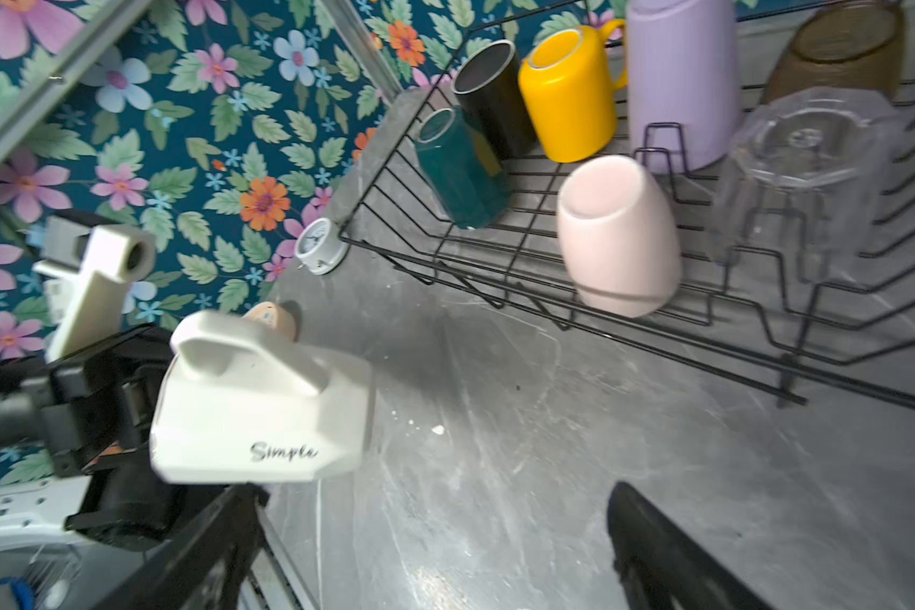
Q: On a round trip from its current spot to the mug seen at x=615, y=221 and back, does the gripper's return leg head left in the camera view?
A: yes
Q: If the camera were rotated 180 degrees about its viewing axis, would the mug appear to the left of the gripper?
A: yes
